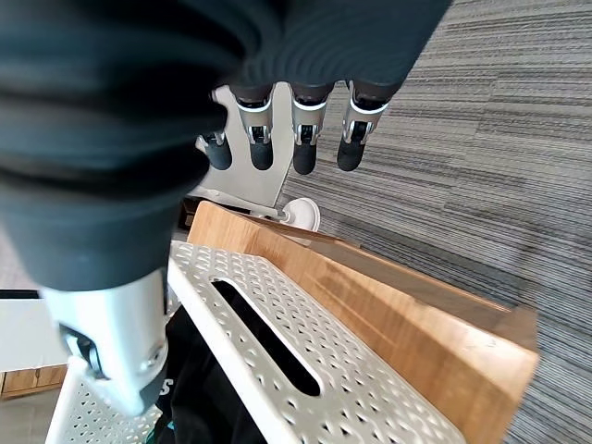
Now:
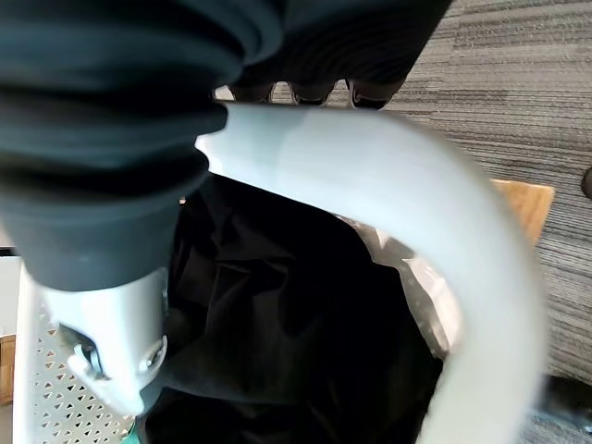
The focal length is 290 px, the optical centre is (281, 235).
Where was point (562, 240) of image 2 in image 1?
[572, 332]
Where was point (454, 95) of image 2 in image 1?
[474, 176]
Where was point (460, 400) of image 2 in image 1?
out of view
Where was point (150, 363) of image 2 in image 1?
on the gripper
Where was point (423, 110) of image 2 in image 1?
[443, 184]
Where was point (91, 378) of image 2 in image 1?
on the gripper
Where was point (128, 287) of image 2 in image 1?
on the gripper
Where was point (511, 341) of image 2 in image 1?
out of view
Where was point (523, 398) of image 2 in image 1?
out of view
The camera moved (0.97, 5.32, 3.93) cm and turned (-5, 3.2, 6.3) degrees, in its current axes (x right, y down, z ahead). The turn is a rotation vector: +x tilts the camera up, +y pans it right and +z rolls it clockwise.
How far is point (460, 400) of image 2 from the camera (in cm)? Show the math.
In image 1: out of view, so can't triangulate
Depth by eye ~ 10.6 cm
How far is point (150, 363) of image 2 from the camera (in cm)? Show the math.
In image 1: it moves with the camera, so can't triangulate
Depth by eye ~ 7.5 cm
